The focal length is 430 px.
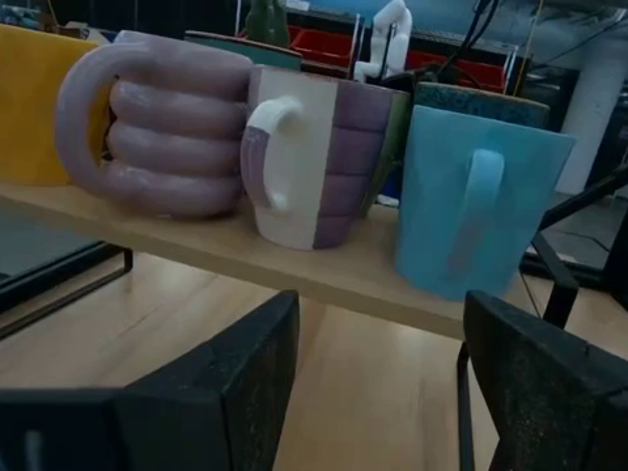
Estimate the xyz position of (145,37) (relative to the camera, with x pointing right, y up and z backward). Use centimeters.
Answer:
(-9.0, 10.8, -23.8)

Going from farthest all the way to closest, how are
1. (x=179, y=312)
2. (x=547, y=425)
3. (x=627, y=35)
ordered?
(x=627, y=35)
(x=179, y=312)
(x=547, y=425)

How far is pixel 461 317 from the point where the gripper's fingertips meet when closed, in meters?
0.124

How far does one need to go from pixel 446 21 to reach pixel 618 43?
1.756 metres

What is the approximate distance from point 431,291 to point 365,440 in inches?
5.71

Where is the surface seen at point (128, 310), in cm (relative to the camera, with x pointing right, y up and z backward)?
(-17.5, -7.2, -41.9)

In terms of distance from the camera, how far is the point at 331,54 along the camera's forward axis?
379.2cm

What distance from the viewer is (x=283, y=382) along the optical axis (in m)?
0.090

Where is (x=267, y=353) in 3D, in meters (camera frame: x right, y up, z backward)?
(-0.008, -0.021, -0.077)

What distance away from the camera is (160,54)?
0.236m

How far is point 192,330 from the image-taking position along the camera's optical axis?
15.89 inches

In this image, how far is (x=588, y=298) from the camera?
24.92 inches

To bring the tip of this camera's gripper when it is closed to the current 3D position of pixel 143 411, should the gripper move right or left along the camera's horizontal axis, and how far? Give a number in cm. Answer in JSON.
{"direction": "left", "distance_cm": 3.6}

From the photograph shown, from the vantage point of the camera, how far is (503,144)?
0.196 metres

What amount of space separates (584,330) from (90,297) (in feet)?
1.938

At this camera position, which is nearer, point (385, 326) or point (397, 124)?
point (397, 124)

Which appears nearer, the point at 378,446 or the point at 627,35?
the point at 378,446

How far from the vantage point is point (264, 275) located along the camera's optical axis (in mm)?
236

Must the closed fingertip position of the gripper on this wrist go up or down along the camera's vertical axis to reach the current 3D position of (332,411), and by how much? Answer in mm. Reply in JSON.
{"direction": "down", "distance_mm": 120}

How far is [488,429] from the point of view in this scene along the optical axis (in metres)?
0.336

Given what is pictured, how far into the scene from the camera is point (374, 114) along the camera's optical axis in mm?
237

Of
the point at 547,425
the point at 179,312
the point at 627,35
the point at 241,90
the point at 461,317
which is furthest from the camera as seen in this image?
the point at 627,35

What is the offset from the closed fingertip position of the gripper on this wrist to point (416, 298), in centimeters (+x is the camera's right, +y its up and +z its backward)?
(3.6, -1.4, -11.9)

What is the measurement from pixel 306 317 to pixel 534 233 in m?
0.279

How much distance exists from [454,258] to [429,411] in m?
0.192

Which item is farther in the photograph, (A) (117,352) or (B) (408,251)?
(A) (117,352)

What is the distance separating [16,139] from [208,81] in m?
0.134
